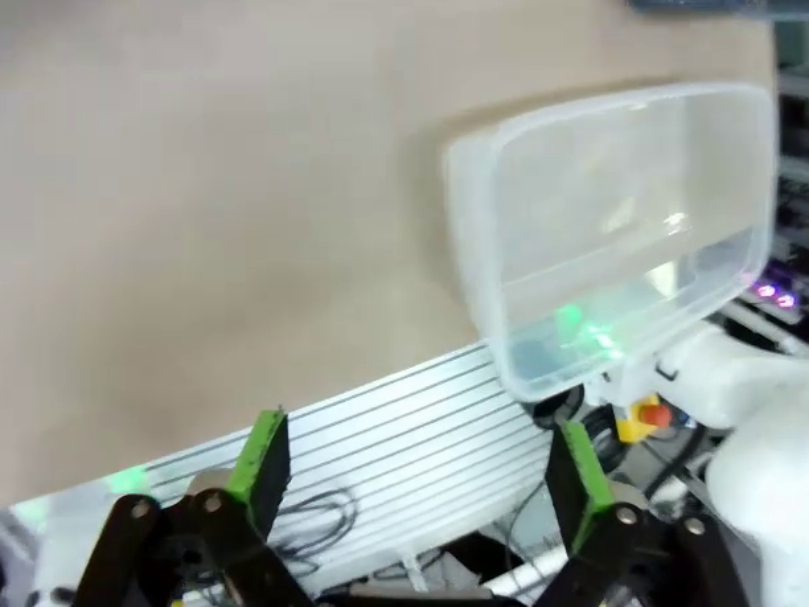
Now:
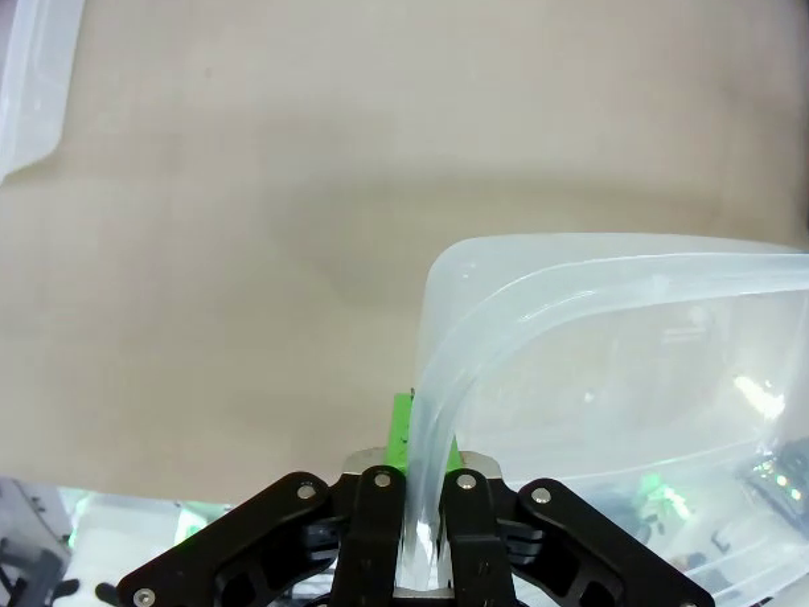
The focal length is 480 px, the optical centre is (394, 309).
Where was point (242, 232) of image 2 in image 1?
out of view
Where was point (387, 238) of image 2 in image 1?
[97, 187]
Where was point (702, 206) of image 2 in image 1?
[435, 13]
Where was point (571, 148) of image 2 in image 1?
[236, 23]
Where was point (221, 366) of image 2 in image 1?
[33, 356]
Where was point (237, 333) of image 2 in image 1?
[29, 323]
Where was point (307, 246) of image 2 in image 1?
[41, 225]
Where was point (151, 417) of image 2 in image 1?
[11, 421]
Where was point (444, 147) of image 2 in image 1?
[111, 85]
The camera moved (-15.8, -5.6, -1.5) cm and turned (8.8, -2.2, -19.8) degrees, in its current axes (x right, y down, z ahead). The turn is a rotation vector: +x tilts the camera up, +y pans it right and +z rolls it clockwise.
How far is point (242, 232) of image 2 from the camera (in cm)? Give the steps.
In image 1: out of view, so can't triangulate
Estimated depth ~ 30.3 cm
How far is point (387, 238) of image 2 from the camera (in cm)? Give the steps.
In image 1: (97, 187)
Lens distortion: too large to triangulate
Estimated depth ~ 31.8 cm
